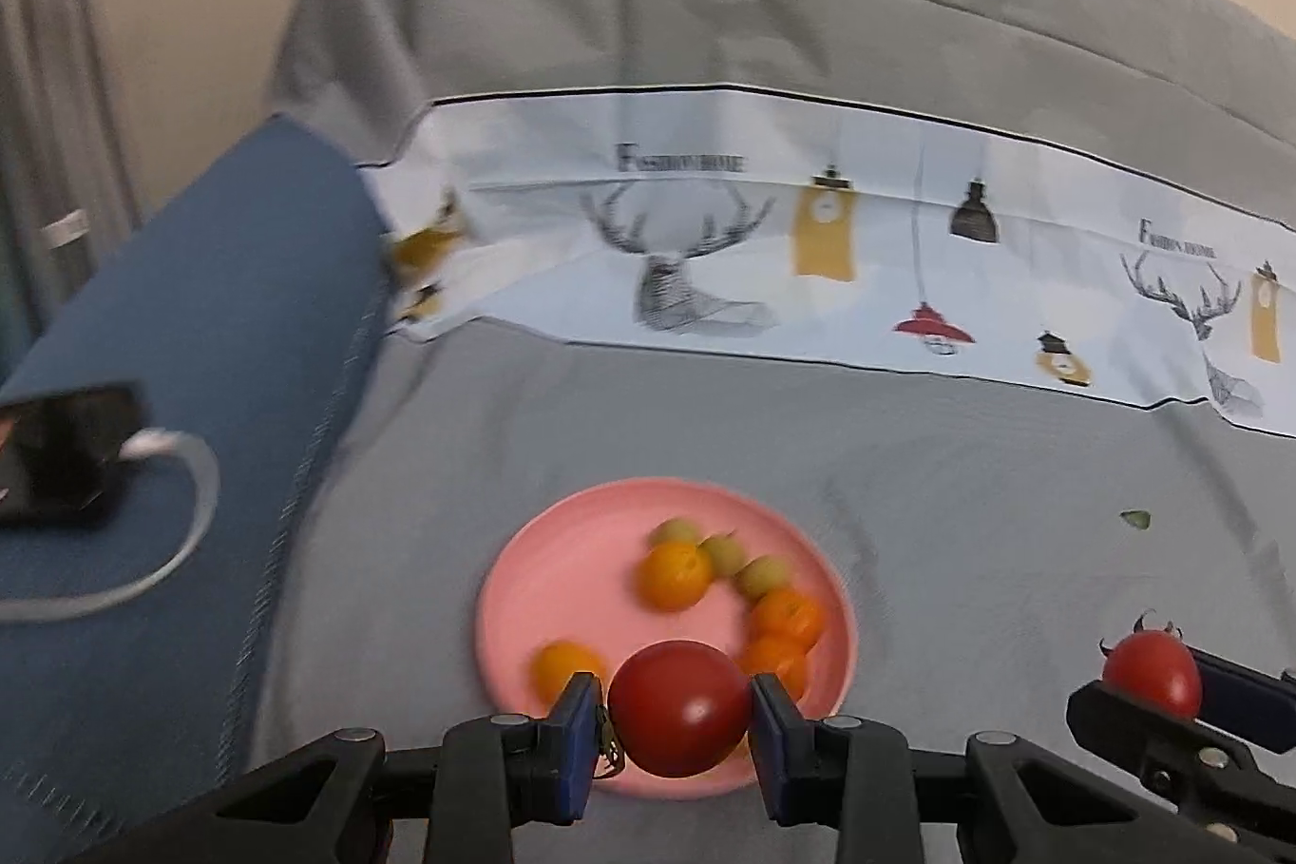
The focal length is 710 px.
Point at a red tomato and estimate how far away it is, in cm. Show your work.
Position in the image: (681, 708)
Opposite edges: (614, 728), (749, 687)
Apparent span = √((749 - 614)² + (728 - 687)²) = 141 px
Physical span ≈ 2.9 cm
Depth = focal length · physical span / apparent span = 710 · 2.9 / 141 = 14.6 cm
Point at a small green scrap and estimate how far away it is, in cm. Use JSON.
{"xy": [1137, 521], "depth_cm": 48.2}
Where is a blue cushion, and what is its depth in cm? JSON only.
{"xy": [176, 416], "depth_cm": 28.0}
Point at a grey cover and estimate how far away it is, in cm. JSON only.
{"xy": [983, 530], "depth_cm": 46.3}
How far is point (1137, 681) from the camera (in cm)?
15.2
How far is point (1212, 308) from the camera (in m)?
0.648
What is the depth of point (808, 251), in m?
0.651
